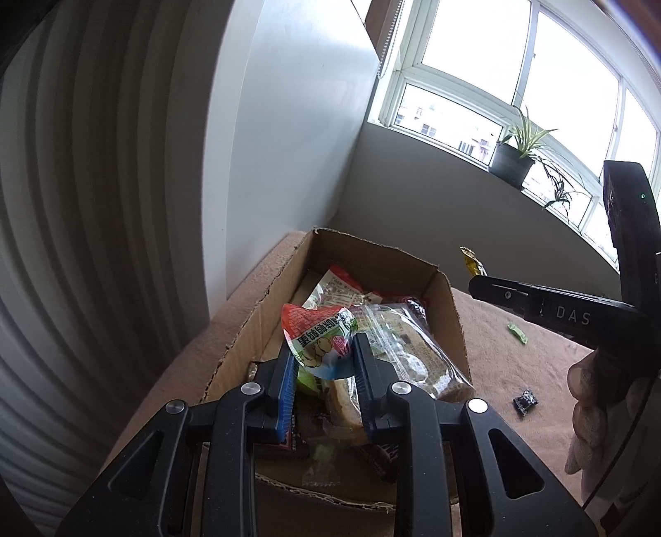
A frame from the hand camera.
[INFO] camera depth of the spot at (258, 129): 20 centimeters
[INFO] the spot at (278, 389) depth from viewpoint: 8 centimeters
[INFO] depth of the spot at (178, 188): 15 centimeters
